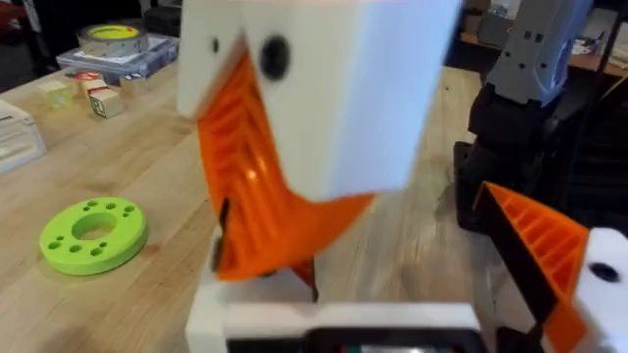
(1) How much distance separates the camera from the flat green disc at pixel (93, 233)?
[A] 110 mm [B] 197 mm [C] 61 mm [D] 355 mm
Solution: D
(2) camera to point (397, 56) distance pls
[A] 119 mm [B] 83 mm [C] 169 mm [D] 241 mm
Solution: B
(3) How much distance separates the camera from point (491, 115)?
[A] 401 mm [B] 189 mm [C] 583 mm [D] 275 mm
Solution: A
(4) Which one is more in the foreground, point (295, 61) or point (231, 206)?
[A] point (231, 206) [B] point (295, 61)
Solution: B
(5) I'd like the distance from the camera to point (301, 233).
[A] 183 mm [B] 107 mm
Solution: B
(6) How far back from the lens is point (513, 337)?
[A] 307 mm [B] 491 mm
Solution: A
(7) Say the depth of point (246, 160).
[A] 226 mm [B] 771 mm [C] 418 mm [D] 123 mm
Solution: D
